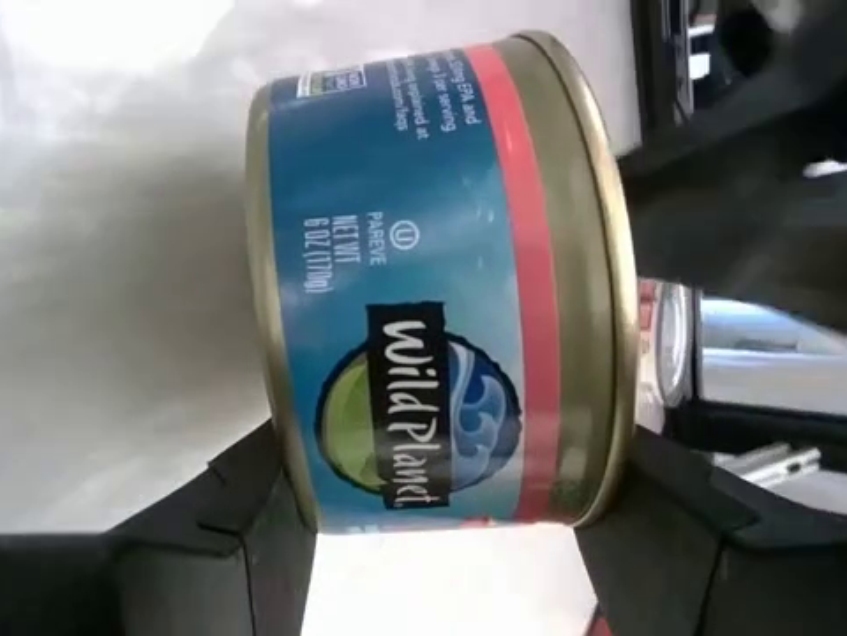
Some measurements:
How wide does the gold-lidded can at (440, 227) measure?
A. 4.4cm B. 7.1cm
A

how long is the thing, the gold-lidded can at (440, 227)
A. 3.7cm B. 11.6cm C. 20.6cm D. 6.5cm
D

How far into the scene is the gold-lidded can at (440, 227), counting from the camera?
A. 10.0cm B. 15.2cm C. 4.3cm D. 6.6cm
D

